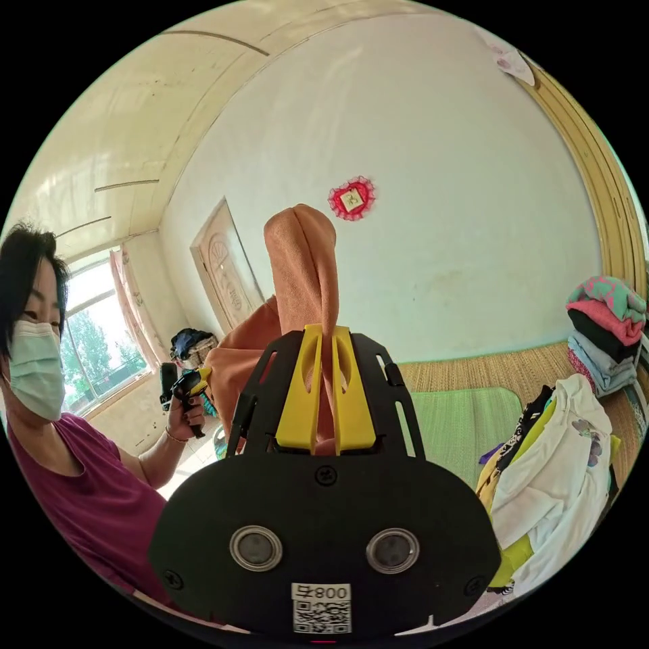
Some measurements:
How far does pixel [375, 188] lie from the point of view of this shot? 0.868 m
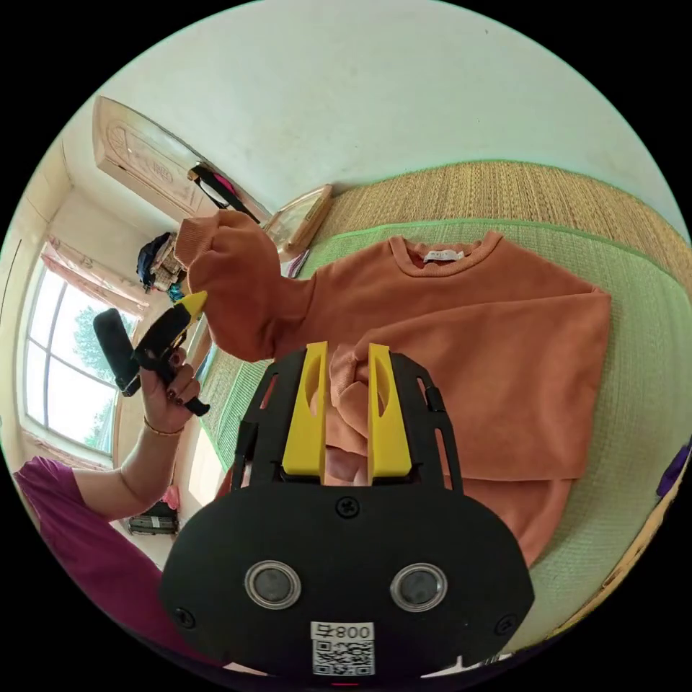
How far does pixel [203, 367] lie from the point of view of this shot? 0.824 m
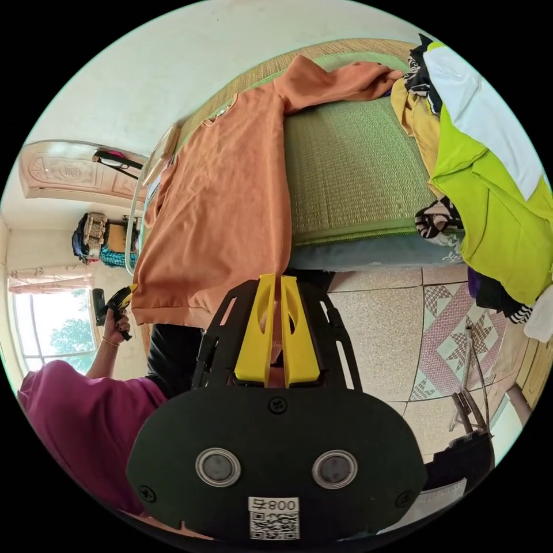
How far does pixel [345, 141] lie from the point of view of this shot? 0.221 m
